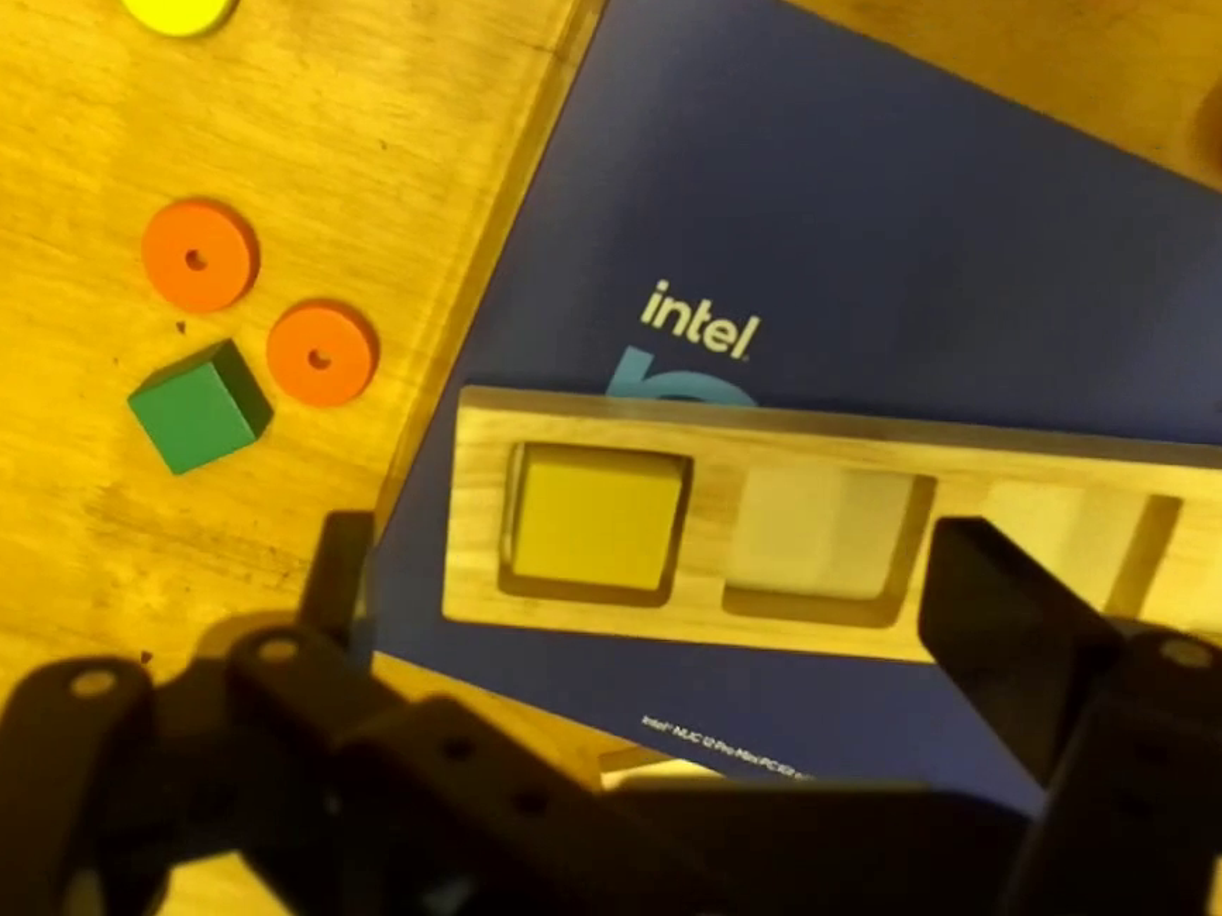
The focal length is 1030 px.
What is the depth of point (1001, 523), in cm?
22.4
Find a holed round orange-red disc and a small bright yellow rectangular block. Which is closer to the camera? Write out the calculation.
Holed round orange-red disc: at (322, 340), depth ~ 34.5 cm
Small bright yellow rectangular block: at (598, 495), depth ~ 21.8 cm
Depths: 21.8 < 34.5
Closer: small bright yellow rectangular block
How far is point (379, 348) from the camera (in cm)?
35.3
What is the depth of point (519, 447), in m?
0.222
